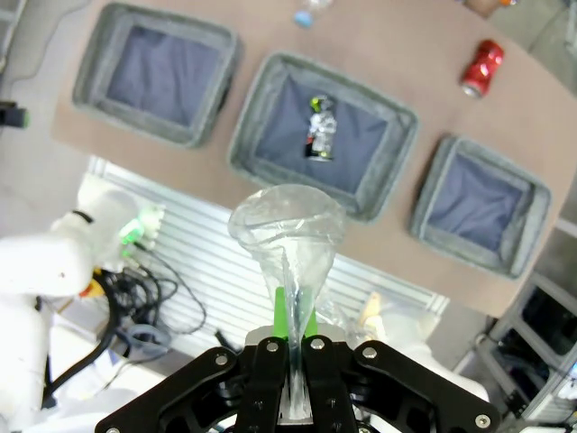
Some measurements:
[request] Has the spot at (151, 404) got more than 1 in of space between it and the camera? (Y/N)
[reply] Y
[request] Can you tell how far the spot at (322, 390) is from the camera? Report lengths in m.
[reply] Approx. 0.086 m
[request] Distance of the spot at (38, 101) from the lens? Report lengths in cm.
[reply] Approx. 138.9 cm
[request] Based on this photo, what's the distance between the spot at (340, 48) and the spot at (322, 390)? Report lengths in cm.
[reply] Approx. 60.1 cm
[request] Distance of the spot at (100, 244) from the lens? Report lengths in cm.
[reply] Approx. 63.0 cm
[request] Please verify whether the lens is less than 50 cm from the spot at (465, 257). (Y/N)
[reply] N
